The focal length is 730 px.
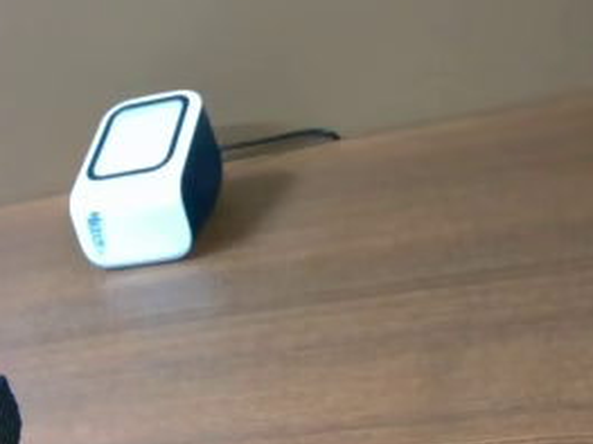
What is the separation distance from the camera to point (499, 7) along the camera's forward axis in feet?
1.83

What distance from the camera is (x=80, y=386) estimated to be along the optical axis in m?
0.45

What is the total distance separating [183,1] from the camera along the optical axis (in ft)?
1.97

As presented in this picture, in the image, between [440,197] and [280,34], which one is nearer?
[440,197]

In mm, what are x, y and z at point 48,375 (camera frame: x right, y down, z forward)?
(-147, 91, 468)

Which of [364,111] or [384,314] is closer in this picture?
[384,314]

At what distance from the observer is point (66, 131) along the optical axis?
689mm

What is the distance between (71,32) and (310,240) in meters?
0.29

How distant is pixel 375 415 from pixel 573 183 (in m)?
0.22

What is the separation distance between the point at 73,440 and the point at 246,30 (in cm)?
34.5

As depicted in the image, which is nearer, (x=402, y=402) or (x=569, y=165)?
(x=402, y=402)

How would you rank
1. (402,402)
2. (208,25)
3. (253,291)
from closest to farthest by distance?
(402,402)
(253,291)
(208,25)

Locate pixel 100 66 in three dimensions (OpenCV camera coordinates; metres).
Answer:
(-0.169, -0.137, 0.647)

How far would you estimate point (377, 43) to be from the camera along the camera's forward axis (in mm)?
592

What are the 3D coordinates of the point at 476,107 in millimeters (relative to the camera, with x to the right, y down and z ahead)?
(155, -98, 607)

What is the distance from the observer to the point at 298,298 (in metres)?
0.46

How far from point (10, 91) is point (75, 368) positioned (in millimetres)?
320

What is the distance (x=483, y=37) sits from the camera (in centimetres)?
57.2

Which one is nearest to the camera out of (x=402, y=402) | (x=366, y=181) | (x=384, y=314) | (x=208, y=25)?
(x=402, y=402)

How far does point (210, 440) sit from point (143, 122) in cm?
28.0

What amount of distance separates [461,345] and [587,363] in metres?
0.06

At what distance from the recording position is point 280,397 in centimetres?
38.6

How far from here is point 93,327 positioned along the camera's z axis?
49.7 cm
